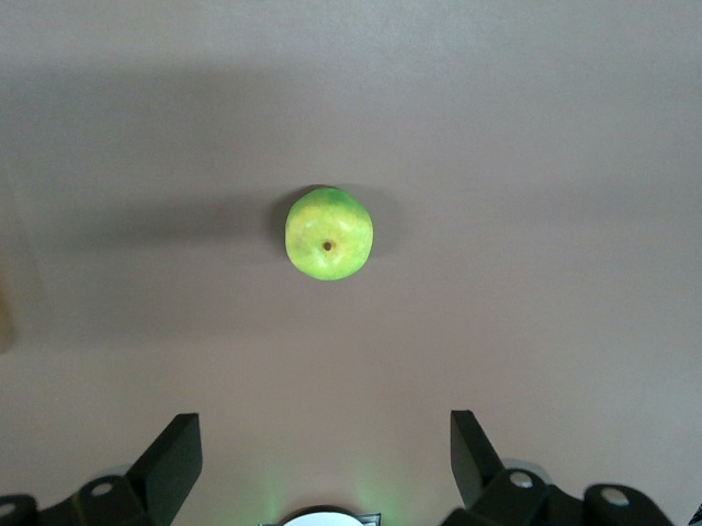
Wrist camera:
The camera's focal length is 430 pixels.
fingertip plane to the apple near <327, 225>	19.8 centimeters.
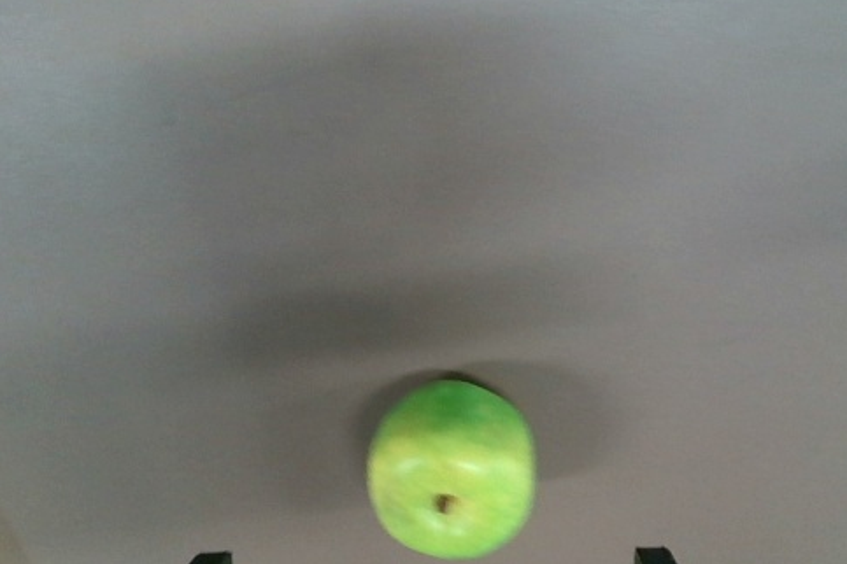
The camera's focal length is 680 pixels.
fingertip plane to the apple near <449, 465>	13.3 centimeters.
